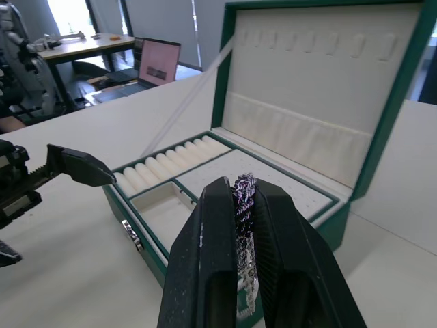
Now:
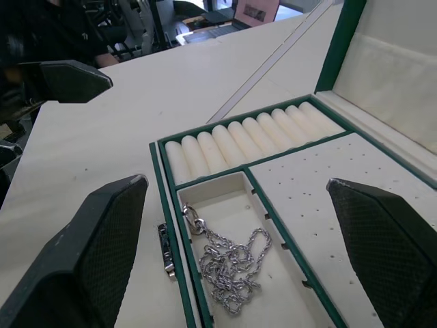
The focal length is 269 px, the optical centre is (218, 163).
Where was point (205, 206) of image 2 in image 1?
[150, 209]
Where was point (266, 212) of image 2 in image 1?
[191, 199]
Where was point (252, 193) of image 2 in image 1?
[181, 192]
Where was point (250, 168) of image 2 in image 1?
[176, 178]
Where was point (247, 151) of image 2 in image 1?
[172, 170]
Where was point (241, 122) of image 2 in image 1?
[164, 153]
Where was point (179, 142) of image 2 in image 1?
[122, 172]
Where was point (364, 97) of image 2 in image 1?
[239, 128]
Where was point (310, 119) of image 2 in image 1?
[209, 145]
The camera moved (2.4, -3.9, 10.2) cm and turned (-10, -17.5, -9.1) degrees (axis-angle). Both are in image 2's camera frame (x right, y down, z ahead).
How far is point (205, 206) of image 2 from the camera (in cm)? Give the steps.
Match in image 1: (150, 209)
Lens distortion: small
Corrected for the turn = (150, 209) rotated by (10, 17.5, 9.1) degrees = (231, 156)
Parallax in y = 156 - 206 = -50 px
Pixels from centre = 156 - 163 = -7 px
Depth = (focal length * move down - pixels from centre * move ahead) / parallax = (269 * (-3.9) - (-7) * 10.2) / (-50) = (-1049.1 - (-71.4)) / (-50) = -977.7 / (-50) = 19.6 cm
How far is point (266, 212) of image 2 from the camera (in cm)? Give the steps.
Match in image 1: (191, 199)
Lens distortion: small
Corrected for the turn = (191, 199) rotated by (10, 17.5, 9.1) degrees = (272, 154)
Parallax in y = 154 - 212 = -58 px
Pixels from centre = 154 - 163 = -9 px
Depth = (focal length * move down - pixels from centre * move ahead) / parallax = (269 * (-3.9) - (-9) * 10.2) / (-58) = (-1049.1 - (-91.8)) / (-58) = -957.3 / (-58) = 16.5 cm
